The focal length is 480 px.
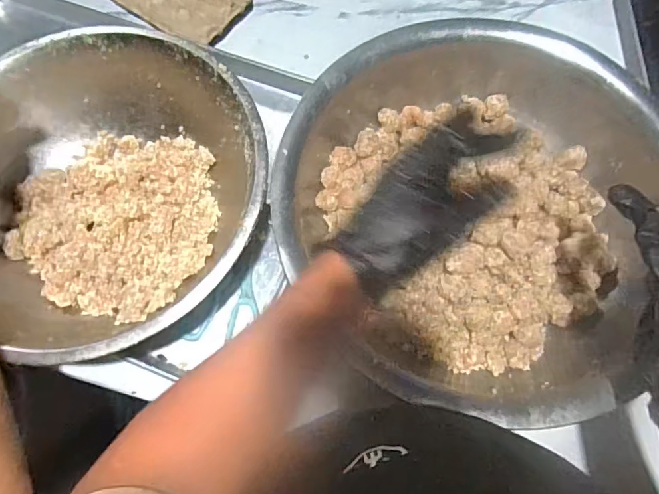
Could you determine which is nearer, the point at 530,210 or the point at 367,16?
the point at 530,210

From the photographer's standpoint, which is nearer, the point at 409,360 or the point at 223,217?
the point at 409,360

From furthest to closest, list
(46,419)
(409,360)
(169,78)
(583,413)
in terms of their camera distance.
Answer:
(46,419) → (169,78) → (409,360) → (583,413)

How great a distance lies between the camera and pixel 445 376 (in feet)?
1.61

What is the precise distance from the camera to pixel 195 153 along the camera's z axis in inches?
22.55

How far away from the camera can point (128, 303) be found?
0.49 m

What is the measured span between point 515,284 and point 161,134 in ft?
1.50

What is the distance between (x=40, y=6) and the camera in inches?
27.21

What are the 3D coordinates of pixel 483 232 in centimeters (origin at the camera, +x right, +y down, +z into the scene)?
(16.1, -1.5, 49.5)

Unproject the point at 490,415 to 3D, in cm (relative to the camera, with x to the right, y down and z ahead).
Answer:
(12.9, 13.5, 38.6)

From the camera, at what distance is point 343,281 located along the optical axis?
0.29 metres

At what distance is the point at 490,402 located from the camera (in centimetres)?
40.0

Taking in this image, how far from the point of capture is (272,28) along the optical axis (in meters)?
0.68

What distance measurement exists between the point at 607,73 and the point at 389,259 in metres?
0.38

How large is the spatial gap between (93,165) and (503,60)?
50.2cm

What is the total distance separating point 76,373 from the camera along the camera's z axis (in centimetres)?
53.5

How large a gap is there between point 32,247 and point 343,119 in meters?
0.38

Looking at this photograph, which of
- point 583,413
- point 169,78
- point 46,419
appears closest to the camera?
point 583,413

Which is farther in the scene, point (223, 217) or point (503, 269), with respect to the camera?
point (223, 217)

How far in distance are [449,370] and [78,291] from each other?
1.324 feet

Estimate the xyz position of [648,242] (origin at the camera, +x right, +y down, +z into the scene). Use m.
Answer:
(0.219, -0.003, 0.325)

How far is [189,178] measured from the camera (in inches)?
21.54

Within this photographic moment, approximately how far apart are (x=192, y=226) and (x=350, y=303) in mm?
315
